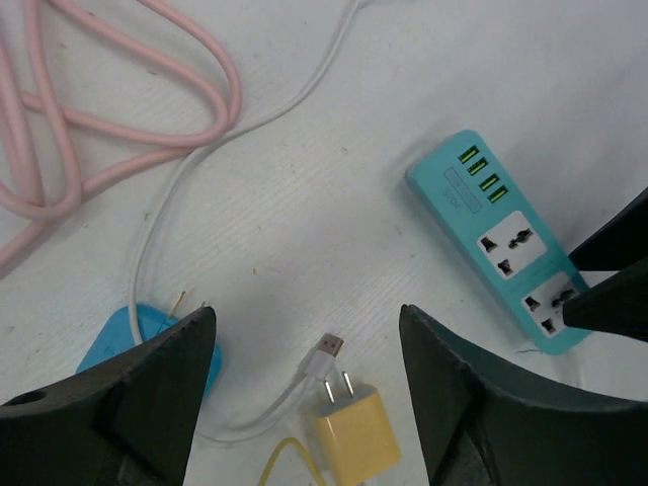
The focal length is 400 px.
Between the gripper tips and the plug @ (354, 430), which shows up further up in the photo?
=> the gripper tips
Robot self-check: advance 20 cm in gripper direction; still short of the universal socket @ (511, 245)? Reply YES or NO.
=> NO
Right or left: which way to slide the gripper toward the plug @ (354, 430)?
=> right
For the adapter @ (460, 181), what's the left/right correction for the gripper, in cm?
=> right by 9.3 cm
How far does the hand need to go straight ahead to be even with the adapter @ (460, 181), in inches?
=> 4.7 in
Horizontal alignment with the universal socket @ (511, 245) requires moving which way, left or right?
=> right
